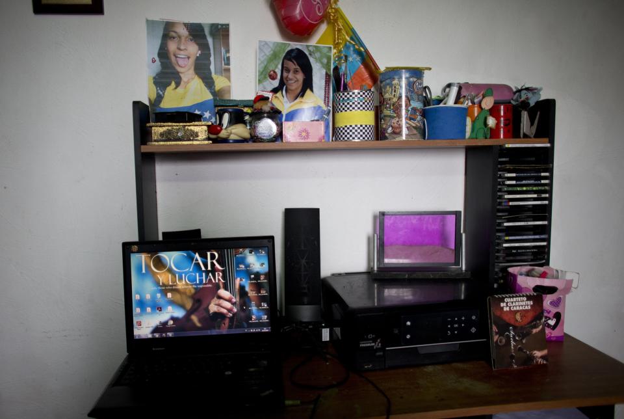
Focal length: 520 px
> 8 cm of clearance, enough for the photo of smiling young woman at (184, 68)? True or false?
False.
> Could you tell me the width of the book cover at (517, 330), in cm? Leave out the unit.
12.0
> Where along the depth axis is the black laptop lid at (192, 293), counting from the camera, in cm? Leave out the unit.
115.2
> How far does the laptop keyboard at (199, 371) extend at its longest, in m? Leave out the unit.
0.301
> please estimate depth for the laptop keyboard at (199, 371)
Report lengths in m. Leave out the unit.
1.052
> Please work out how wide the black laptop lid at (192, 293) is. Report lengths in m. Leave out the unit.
0.337
